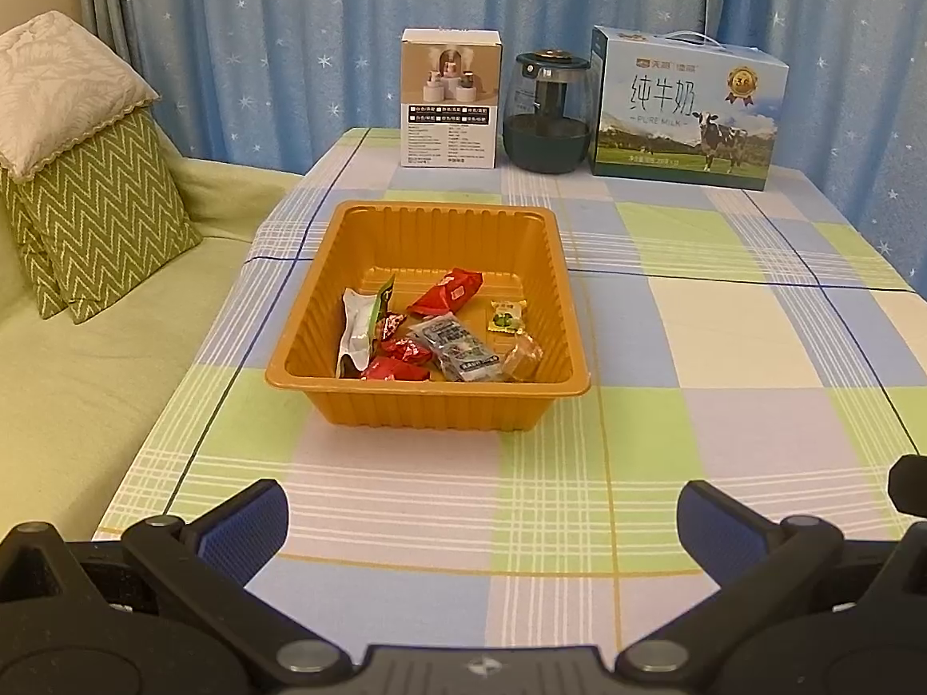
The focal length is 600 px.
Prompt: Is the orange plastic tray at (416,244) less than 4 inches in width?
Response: no

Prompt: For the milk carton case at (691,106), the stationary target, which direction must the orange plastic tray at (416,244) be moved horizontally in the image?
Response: right

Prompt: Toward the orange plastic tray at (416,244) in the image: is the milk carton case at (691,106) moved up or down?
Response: down

